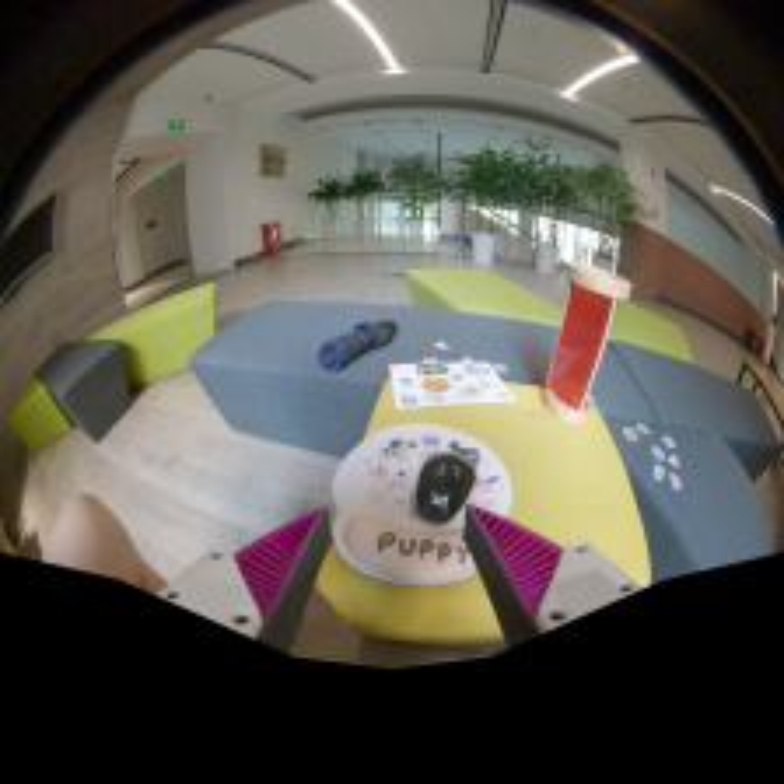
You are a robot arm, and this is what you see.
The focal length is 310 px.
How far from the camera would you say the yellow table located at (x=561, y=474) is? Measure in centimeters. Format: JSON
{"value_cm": 37}
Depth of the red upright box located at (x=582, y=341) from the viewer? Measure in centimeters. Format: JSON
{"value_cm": 41}
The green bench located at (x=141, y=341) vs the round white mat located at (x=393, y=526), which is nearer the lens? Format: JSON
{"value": "round white mat"}
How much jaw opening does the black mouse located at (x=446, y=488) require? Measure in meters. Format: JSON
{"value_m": 0.06}
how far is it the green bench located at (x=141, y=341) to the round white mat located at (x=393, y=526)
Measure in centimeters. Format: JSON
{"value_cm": 161}
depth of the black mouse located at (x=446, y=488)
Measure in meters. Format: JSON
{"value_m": 0.32}
